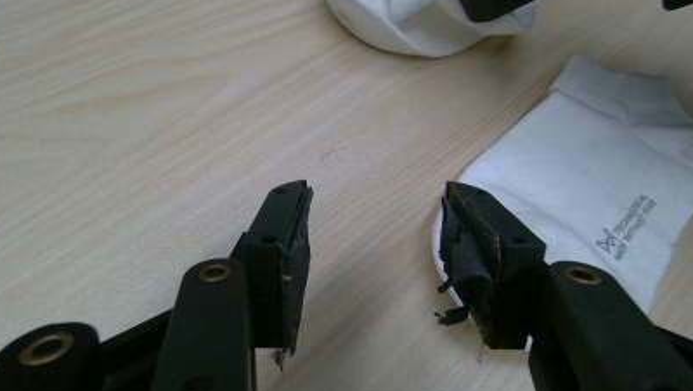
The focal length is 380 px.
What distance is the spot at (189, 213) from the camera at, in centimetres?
The depth is 13.1 cm.

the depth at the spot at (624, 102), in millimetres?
Its depth is about 198 mm.

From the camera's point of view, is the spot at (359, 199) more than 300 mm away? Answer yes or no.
No.

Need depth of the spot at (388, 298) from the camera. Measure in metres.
It's roughly 0.127 m from the lens.

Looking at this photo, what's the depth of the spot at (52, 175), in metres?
The depth is 0.131 m.

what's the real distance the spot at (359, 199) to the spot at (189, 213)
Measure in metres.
It's about 0.062 m.

